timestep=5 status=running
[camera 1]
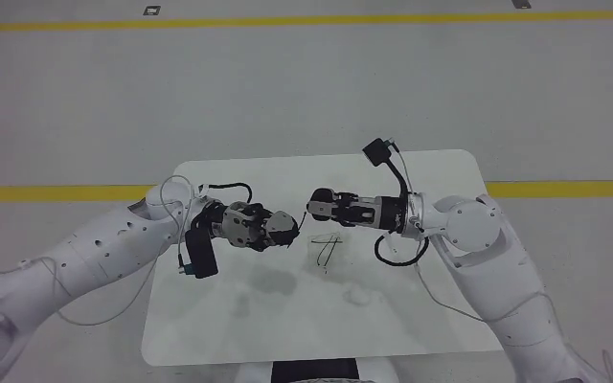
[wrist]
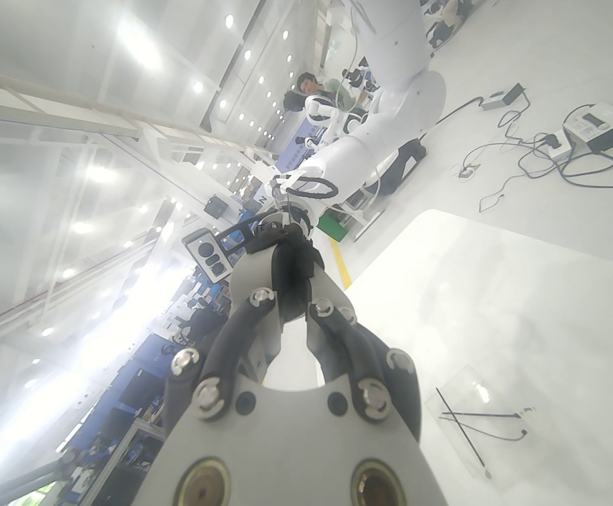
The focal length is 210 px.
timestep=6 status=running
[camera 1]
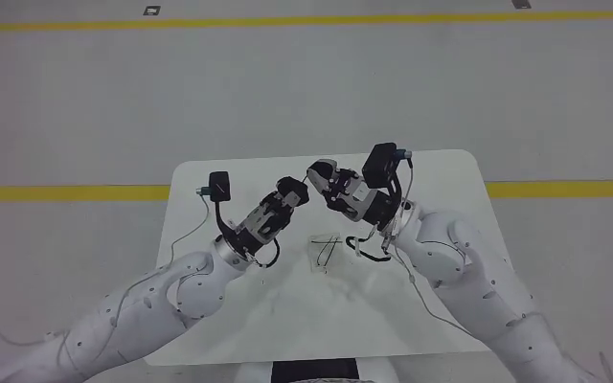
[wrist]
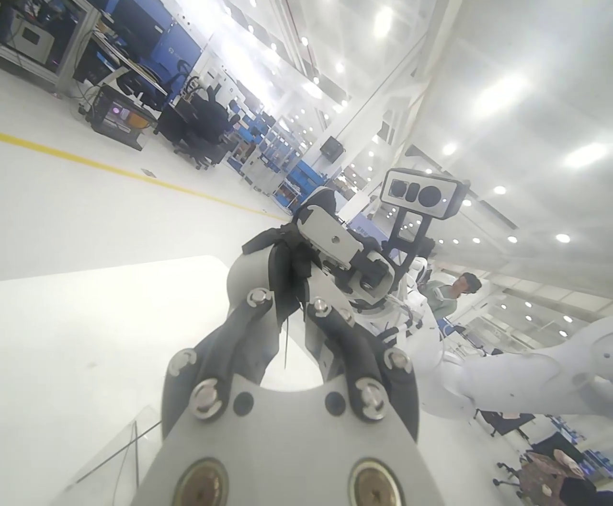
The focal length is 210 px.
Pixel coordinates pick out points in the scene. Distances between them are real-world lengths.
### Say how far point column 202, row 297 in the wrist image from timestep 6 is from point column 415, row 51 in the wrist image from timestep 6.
31.4 ft

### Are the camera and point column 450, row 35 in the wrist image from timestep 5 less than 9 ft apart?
No

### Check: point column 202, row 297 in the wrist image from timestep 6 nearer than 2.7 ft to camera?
Yes

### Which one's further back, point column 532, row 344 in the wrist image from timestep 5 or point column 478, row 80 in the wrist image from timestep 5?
Point column 478, row 80 in the wrist image from timestep 5

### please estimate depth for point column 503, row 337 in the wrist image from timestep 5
1.1 ft

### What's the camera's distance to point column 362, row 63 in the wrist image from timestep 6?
26.4 ft

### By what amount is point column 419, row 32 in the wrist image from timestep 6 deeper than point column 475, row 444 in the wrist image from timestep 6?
10.2 ft

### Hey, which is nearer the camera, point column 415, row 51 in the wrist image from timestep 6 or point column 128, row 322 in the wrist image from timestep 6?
Point column 128, row 322 in the wrist image from timestep 6

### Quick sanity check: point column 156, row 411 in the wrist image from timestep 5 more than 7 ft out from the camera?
Yes

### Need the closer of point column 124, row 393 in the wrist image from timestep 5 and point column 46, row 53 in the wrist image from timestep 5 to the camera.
Point column 124, row 393 in the wrist image from timestep 5

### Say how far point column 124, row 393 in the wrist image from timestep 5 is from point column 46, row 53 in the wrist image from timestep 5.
23.8 ft

